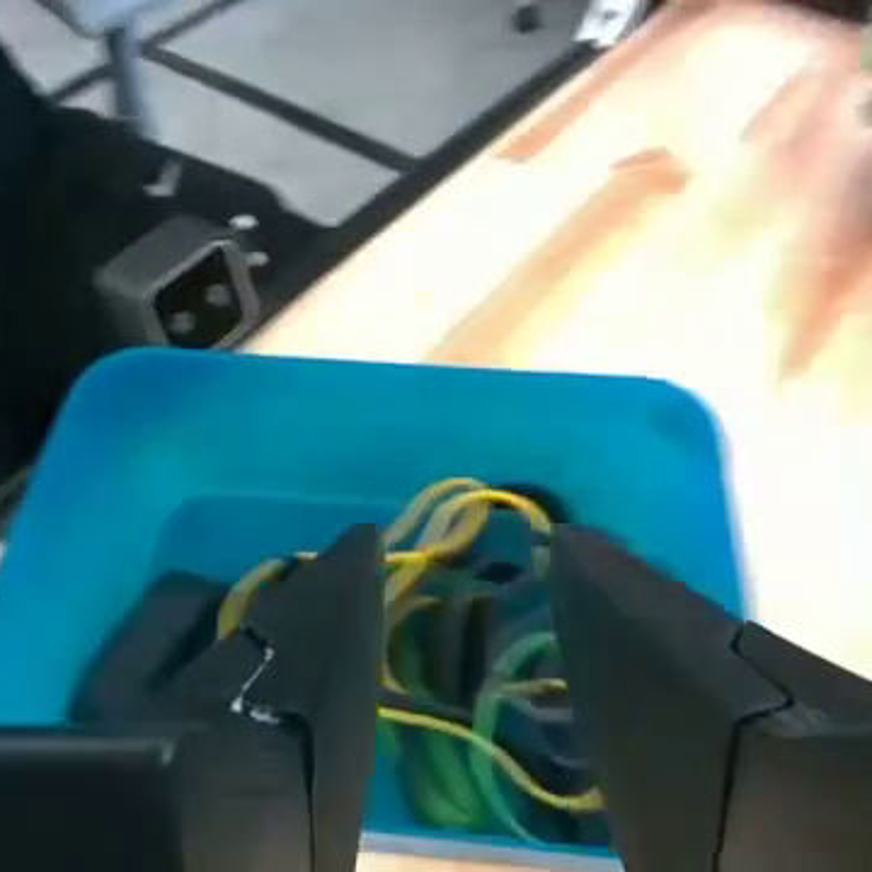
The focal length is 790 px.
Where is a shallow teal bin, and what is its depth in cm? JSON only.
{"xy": [224, 456], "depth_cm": 27.0}
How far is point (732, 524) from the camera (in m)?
0.198
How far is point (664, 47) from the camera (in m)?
0.464
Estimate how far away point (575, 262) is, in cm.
35.5
